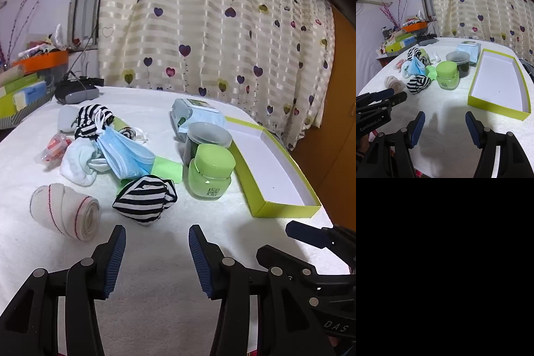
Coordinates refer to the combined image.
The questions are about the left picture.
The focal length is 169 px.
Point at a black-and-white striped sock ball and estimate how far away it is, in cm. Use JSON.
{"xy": [146, 201], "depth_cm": 17.0}
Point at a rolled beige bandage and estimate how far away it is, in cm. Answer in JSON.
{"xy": [65, 212], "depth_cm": 13.4}
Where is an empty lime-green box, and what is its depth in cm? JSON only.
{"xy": [273, 175], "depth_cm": 27.5}
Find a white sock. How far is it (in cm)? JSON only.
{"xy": [78, 162], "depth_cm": 19.4}
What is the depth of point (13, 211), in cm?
16.4
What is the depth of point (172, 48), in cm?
59.7
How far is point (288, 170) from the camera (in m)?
0.282
